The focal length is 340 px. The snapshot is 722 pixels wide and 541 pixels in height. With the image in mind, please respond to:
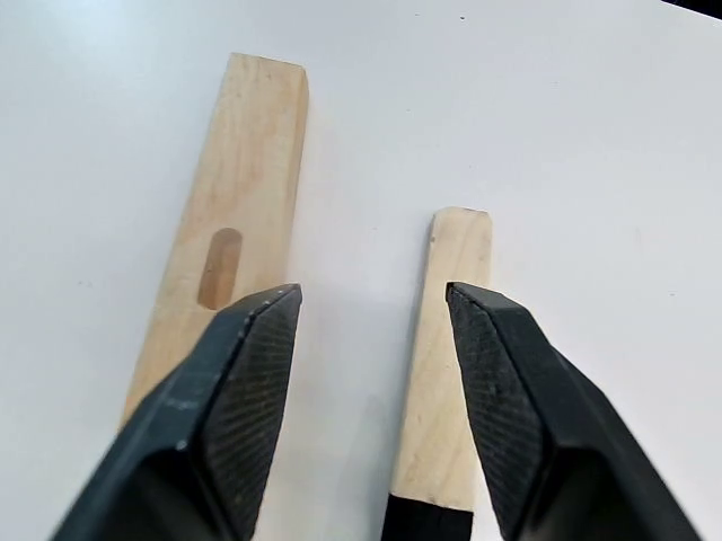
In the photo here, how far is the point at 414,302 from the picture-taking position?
14.7 cm

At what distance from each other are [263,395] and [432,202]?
4.76 inches

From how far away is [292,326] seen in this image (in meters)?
0.10

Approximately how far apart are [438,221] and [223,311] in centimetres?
10.6

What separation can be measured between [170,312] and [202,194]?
4.9 centimetres

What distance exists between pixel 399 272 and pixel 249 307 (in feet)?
0.28

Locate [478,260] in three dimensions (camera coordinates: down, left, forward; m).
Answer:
(-0.008, -0.047, 0.147)

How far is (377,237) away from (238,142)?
7.3cm

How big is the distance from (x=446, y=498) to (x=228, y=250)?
11.7 centimetres

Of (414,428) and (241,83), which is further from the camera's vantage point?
(241,83)

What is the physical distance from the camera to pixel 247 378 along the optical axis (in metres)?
0.07

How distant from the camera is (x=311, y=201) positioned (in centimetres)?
16.2

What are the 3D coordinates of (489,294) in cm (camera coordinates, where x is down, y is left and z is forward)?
(0.4, -2.9, 8.4)

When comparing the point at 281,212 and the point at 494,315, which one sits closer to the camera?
the point at 494,315

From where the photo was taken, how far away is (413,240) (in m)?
0.16

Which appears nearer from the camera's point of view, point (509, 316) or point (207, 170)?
point (509, 316)

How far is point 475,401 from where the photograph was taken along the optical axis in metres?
0.08

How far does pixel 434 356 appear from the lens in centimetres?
13.3

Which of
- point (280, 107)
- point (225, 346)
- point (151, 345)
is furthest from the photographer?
point (280, 107)

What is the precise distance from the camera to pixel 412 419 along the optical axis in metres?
0.12

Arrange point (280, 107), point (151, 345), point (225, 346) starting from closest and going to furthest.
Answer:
point (225, 346) < point (151, 345) < point (280, 107)

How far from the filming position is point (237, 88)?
15.9 centimetres

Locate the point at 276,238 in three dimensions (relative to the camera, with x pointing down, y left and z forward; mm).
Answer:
(-17, 37, 138)
